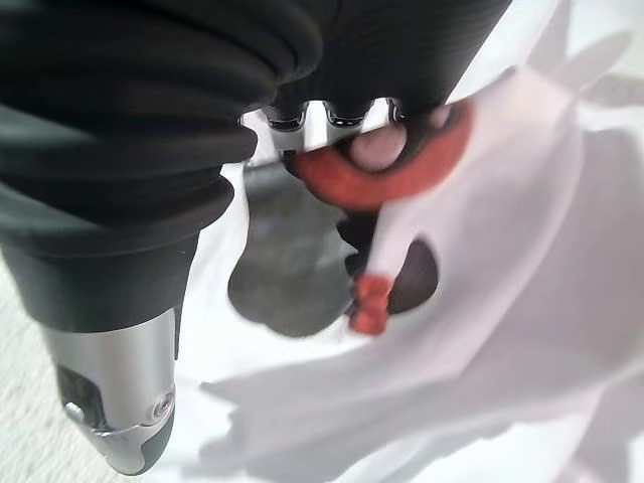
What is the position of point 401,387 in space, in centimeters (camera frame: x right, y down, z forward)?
(4.2, 5.8, 13.8)

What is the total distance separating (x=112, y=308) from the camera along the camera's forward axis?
0.059 metres

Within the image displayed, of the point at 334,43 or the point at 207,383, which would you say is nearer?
the point at 334,43

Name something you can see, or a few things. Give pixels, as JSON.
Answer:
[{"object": "cloth", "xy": [483, 303]}]

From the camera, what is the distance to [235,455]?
0.495 ft

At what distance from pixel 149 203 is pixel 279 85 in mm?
40

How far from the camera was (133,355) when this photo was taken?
2.57 inches

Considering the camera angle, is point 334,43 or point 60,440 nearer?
point 334,43

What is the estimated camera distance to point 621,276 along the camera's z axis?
0.126m

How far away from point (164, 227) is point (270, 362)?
11.8 cm

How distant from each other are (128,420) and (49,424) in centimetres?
15.7

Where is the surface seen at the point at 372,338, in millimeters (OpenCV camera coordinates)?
(31, 39, 147)

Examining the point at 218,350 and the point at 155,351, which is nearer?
the point at 155,351

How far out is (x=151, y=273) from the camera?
61 millimetres

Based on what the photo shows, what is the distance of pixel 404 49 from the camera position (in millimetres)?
72

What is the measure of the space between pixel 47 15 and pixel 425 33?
0.221 ft

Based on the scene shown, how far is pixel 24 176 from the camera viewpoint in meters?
0.046

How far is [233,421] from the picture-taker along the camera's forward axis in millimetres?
157
